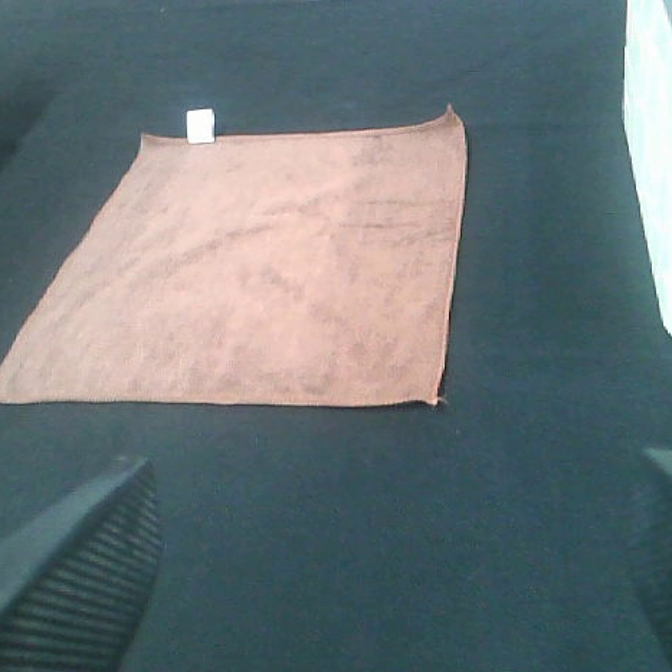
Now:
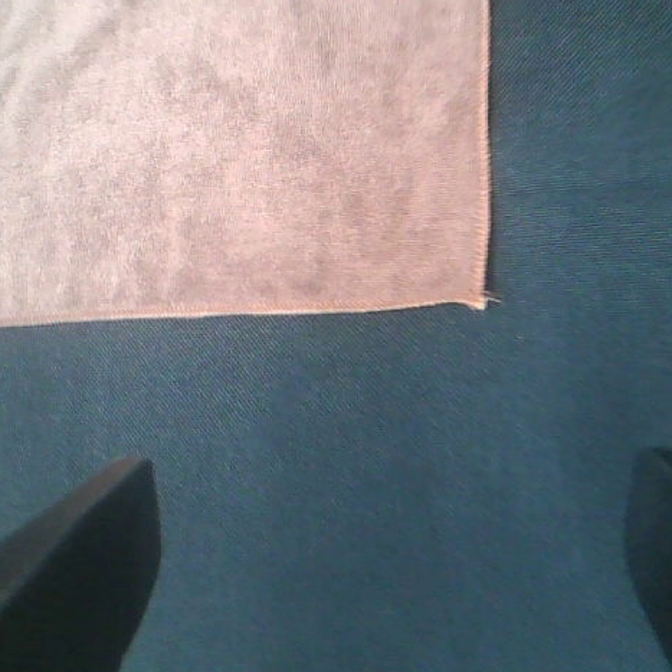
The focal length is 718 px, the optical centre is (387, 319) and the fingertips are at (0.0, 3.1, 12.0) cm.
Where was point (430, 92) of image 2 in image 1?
[416, 299]
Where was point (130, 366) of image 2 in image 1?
[166, 434]
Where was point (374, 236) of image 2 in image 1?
[367, 367]
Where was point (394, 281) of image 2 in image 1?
[377, 392]
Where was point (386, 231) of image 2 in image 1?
[376, 365]
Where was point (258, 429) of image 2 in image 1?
[255, 479]
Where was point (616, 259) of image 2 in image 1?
[524, 395]
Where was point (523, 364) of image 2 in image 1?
[458, 446]
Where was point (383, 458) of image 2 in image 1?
[349, 502]
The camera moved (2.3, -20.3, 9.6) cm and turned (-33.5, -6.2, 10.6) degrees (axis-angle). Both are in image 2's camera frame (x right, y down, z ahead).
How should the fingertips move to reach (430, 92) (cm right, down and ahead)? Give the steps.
Same point in image 1: (416, 299)
Lens distortion: small
Without the rotation = (416, 299) rotated by (33.5, 6.2, -10.6) degrees = (461, -202)
Shift in y = -202 - 92 = -294 px
Pixels from centre = -202 - 319 = -521 px
Depth = (focal length * move down - pixels from centre * move ahead) / shift = (718 * (-20.3) - (-521) * 9.6) / (-294) = (-14575.4 - (-5001.6)) / (-294) = -9573.8 / (-294) = 32.6 cm
Right of the camera = (x - centre x) * depth / focal length = (430 - 387) * 32.6 / 718 = 2.0 cm
Down from the camera = (y - centre y) * depth / focal length = (92 - 319) * 32.6 / 718 = -10.3 cm
From the fingertips = (right, down, depth) - fingertips = (2.0, -10.3, 32.6) - (0.0, 3.1, 12.0) = (2.0, -13.4, 20.6) cm
Between the fingers? no
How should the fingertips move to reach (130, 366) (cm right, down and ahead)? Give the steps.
Same point in image 1: (166, 434)
Lens distortion: small
Without the rotation = (166, 434) rotated by (33.5, 6.2, -10.6) degrees = (223, 34)
Shift in y = 34 - 366 = -332 px
Pixels from centre = 34 - 319 = -285 px
Depth = (focal length * move down - pixels from centre * move ahead) / shift = (718 * (-20.3) - (-285) * 9.6) / (-332) = (-14575.4 - (-2736)) / (-332) = -11839.4 / (-332) = 35.7 cm
Right of the camera = (x - centre x) * depth / focal length = (130 - 387) * 35.7 / 718 = -12.8 cm
Down from the camera = (y - centre y) * depth / focal length = (366 - 319) * 35.7 / 718 = 2.3 cm
From the fingertips = (right, down, depth) - fingertips = (-12.8, 2.3, 35.7) - (0.0, 3.1, 12.0) = (-12.8, -0.8, 23.7) cm
Between the fingers? no
